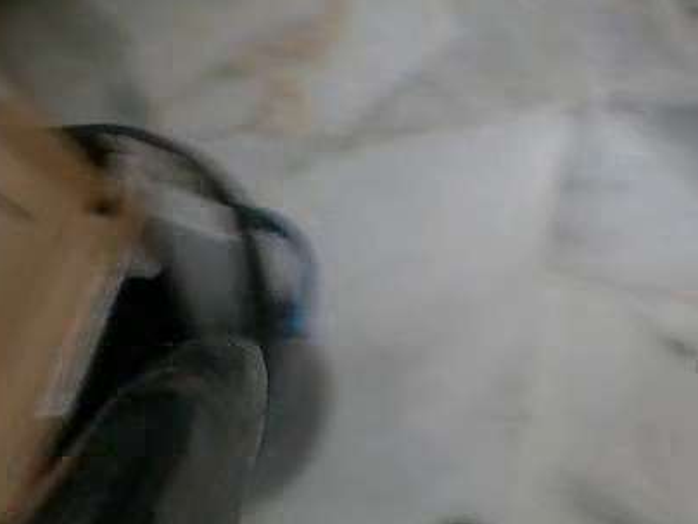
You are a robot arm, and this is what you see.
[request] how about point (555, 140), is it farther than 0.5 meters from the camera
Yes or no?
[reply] Yes.
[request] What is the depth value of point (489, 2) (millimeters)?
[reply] 826 millimeters.
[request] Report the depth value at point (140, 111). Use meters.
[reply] 0.858 meters.
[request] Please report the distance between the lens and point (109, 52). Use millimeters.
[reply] 886 millimeters.
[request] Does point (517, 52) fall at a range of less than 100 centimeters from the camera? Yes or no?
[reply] Yes.
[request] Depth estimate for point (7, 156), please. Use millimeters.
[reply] 462 millimeters.
